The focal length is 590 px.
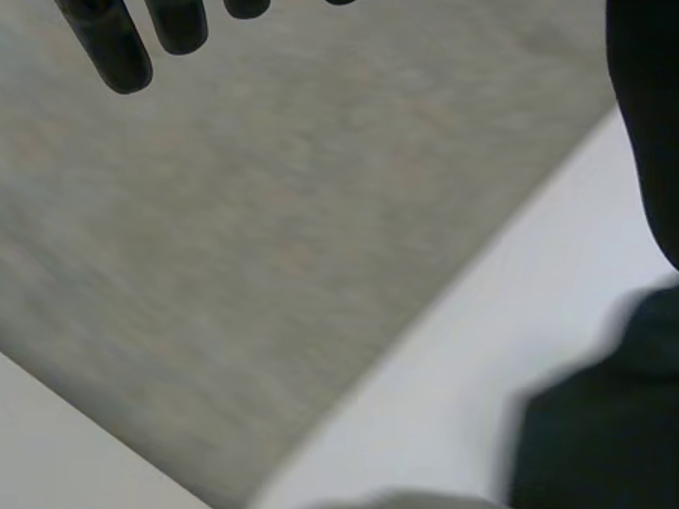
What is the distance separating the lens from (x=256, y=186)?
1.941 feet

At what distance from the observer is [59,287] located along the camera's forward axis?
0.60 m

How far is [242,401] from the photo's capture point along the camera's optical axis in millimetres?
634

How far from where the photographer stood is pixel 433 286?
0.62m

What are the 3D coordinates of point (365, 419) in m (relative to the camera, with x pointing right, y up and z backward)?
(0.026, -0.157, -0.569)

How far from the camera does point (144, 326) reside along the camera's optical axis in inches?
24.22

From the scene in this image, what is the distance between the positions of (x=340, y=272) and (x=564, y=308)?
0.25 metres

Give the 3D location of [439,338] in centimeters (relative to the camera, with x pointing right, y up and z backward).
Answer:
(9.5, -7.9, -55.9)

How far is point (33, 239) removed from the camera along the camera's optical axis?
23.29 inches

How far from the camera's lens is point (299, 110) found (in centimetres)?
57.9

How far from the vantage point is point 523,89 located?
1.923 ft

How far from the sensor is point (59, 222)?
590 millimetres

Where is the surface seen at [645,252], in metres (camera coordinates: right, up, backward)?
(0.206, 0.001, -0.389)

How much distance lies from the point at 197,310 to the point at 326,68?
277 mm

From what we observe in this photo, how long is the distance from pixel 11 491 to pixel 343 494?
272mm

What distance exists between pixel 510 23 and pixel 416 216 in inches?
8.48

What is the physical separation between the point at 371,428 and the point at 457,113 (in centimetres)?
31.8

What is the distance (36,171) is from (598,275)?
1.689 feet
